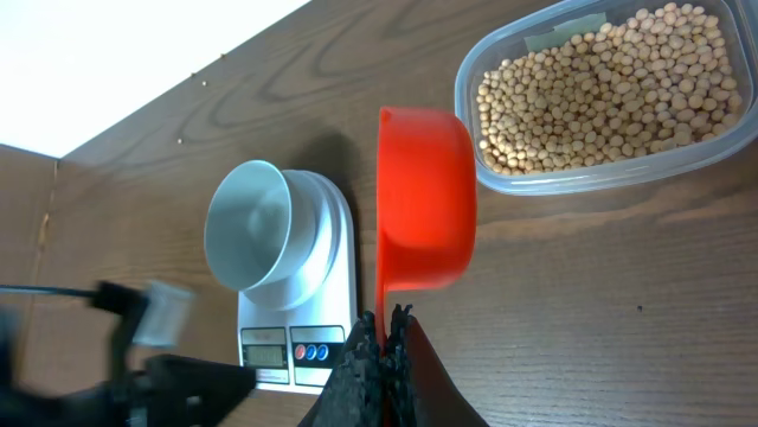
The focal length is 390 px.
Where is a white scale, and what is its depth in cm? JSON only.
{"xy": [299, 312], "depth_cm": 37.3}
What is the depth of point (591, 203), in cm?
27.3
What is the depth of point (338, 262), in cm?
35.7
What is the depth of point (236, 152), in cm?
51.6
